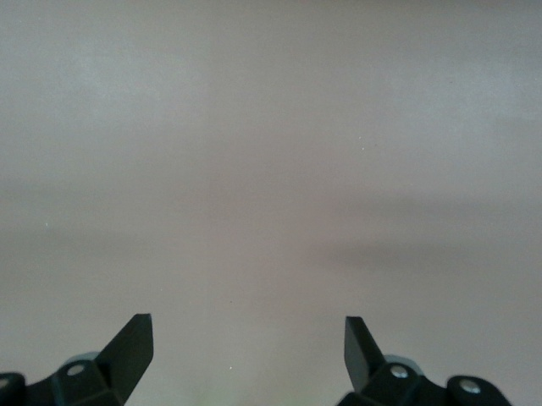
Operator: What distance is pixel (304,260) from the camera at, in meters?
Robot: 0.584 m
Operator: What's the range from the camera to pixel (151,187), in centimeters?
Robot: 55.3 cm
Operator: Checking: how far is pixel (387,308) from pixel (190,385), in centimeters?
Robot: 41.3 cm
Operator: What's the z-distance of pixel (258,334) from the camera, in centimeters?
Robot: 61.7 cm
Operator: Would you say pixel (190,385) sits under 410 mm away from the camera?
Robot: Nope
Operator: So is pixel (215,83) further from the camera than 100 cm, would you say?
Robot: Nope
